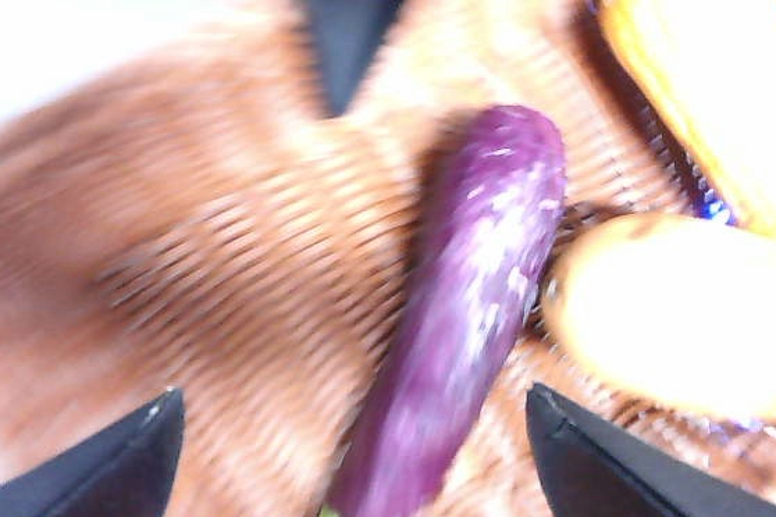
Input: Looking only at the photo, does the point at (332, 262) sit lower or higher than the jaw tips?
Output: Higher.
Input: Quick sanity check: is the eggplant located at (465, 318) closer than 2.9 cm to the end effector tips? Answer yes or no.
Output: No.
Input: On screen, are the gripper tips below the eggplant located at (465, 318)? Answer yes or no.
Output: Yes.
